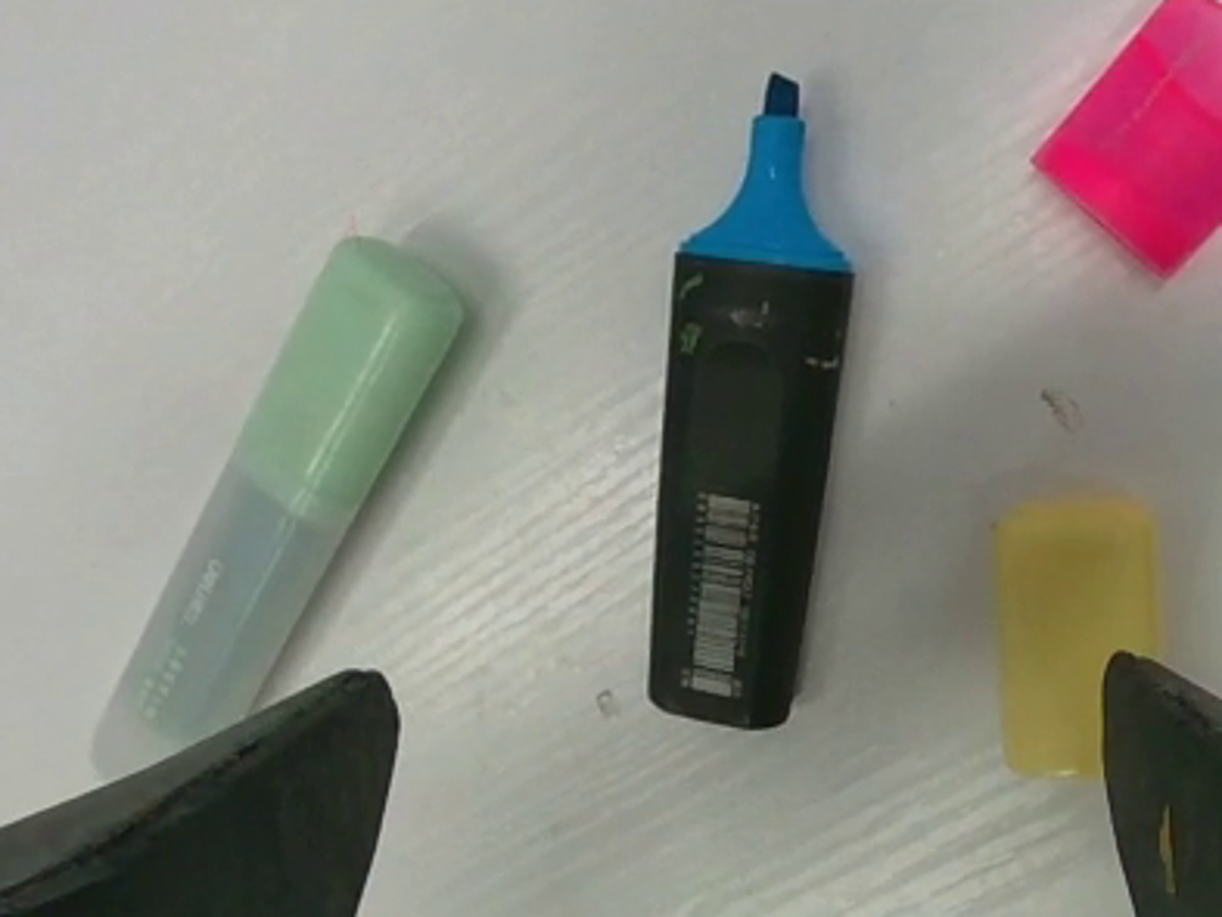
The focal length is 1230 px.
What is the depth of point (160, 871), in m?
0.095
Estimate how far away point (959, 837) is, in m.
0.202
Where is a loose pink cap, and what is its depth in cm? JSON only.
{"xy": [1176, 125], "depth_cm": 16.5}
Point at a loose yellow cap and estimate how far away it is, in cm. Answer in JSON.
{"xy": [1077, 629], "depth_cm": 17.7}
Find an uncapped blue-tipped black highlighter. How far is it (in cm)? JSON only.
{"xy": [750, 483], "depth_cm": 18.7}
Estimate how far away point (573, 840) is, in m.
0.220
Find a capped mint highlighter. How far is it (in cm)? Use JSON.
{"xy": [287, 498], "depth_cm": 20.5}
